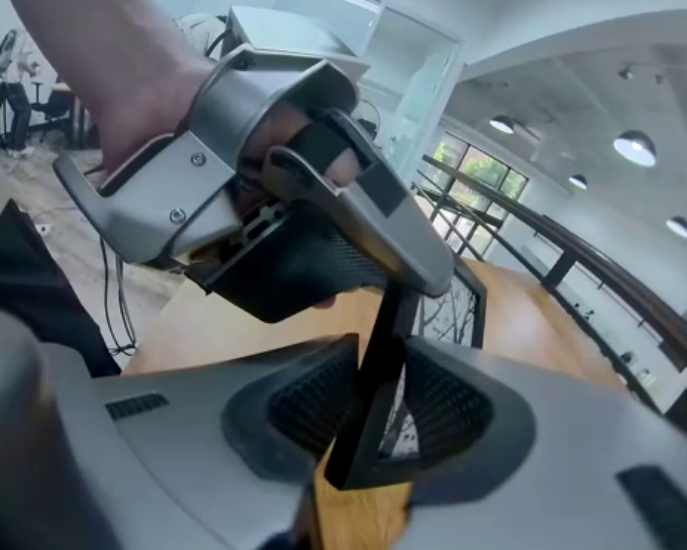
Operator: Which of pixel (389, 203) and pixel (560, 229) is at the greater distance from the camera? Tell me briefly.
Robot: Pixel (560, 229) is the more distant one.
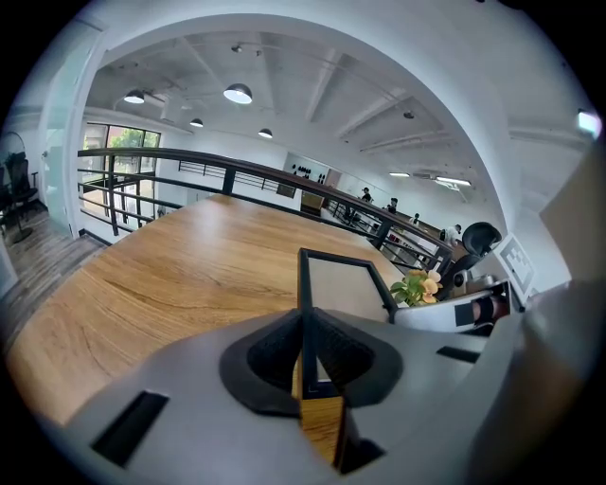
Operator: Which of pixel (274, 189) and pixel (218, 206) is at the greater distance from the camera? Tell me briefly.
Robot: Pixel (274, 189) is the more distant one.
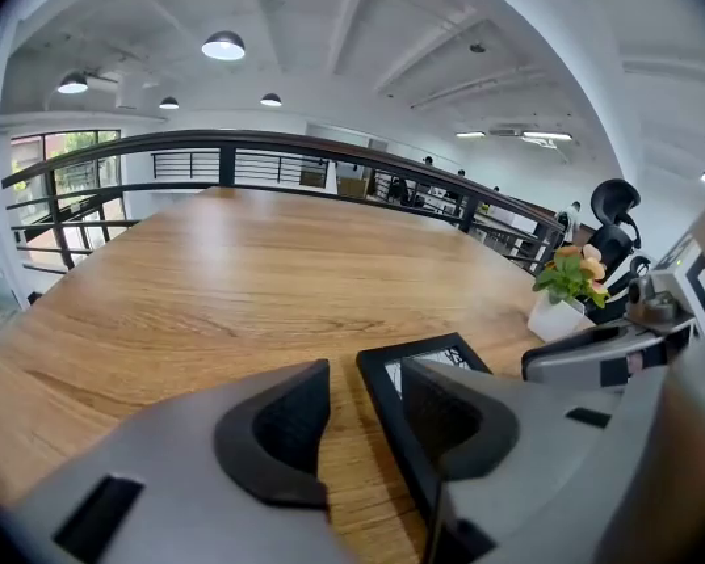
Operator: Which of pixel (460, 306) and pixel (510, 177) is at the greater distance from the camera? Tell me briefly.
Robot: Pixel (510, 177) is the more distant one.
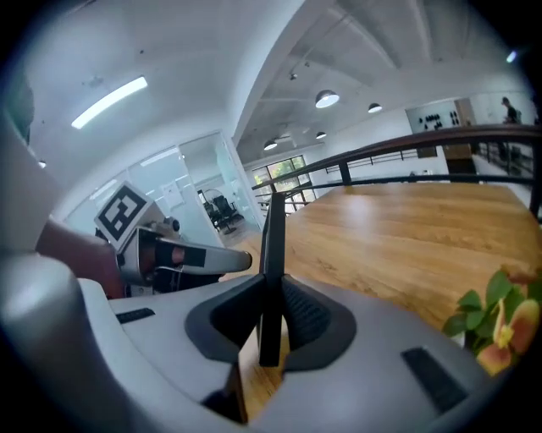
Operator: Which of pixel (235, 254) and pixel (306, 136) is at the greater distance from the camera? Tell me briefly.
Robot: Pixel (306, 136) is the more distant one.
